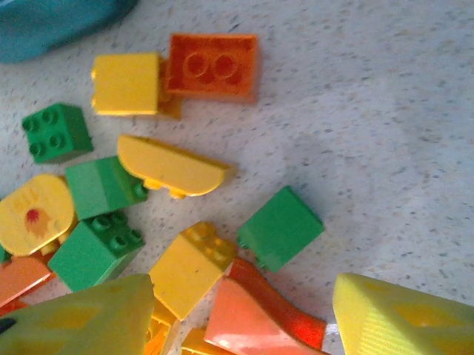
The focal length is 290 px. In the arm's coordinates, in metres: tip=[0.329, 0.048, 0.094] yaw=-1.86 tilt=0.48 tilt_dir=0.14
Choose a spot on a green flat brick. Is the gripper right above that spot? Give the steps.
Green flat brick: pixel (280, 228)
Spot straight below the gripper: (268, 240)
Gap right in the picture ≈ 0.007 m
Gap up in the picture ≈ 0.006 m
Picture right, in the arm's axes = (cos(yaw), sin(yaw)) = (cos(-1.86), sin(-1.86)) = (-0.285, -0.958)
Picture up, in the arm's axes = (-sin(yaw), cos(yaw)) = (0.958, -0.285)
Move = gap right × picture right + gap up × picture up = 0.007 × (-0.285, -0.958) + 0.006 × (0.958, -0.285) = (0.004, -0.008) m
New position = tip + move = (0.329, 0.048) + (0.004, -0.008) = (0.333, 0.040) m
Distance to move = √(0.004² + (-0.008)²) = 0.009 m
Lined up (within 0.02 m)? 0.009 < 0.02, so yes
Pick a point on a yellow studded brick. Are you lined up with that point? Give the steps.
Yellow studded brick: pixel (191, 270)
Spot straight below the gripper: (268, 240)
Gap right in the picture ≈ -0.039 m
Gap up in the picture ≈ -0.014 m
Picture right, in the arm's axes = (cos(yaw), sin(yaw)) = (cos(-1.86), sin(-1.86)) = (-0.285, -0.958)
Picture up, in the arm's axes = (-sin(yaw), cos(yaw)) = (0.958, -0.285)
Move = gap right × picture right + gap up × picture up = -0.039 × (-0.285, -0.958) + (-0.014) × (0.958, -0.285) = (-0.002, 0.041) m
New position = tip + move = (0.329, 0.048) + (-0.002, 0.041) = (0.327, 0.089) m
Distance to move = √((-0.002)² + 0.041²) = 0.041 m
Lined up (within 0.02 m)? 0.041 ≥ 0.02, so no
